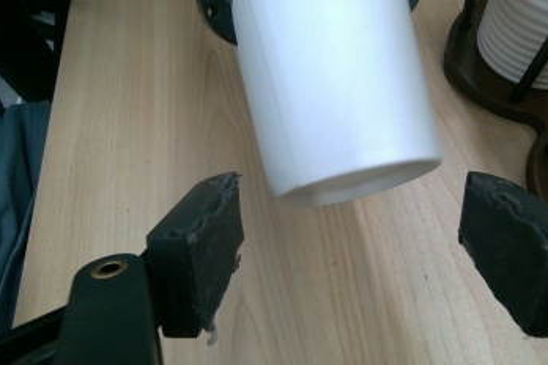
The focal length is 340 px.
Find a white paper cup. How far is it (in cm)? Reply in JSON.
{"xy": [329, 60], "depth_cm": 9.1}
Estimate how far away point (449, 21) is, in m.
0.246
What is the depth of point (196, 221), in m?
0.071
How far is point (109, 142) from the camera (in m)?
0.232
